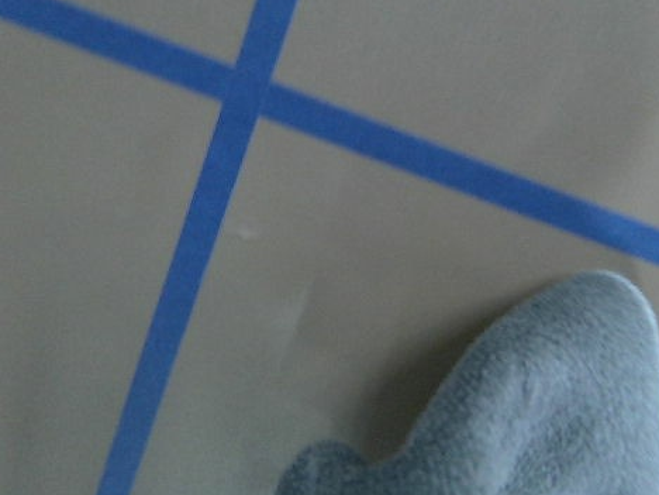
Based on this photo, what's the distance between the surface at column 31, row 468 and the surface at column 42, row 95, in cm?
11.9

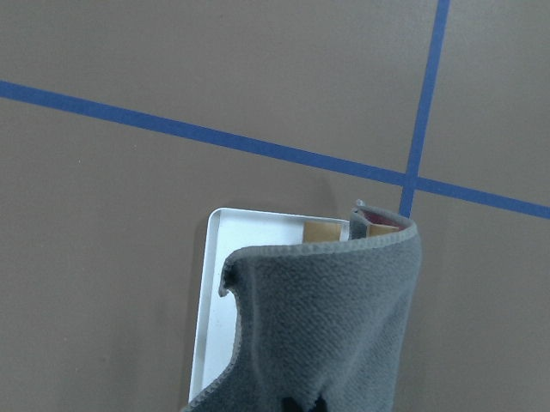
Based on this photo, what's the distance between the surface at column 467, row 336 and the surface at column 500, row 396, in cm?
6.3

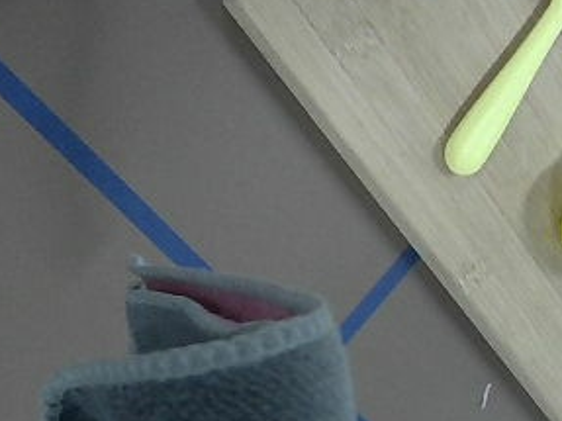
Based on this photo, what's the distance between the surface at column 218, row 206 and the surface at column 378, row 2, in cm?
11.3

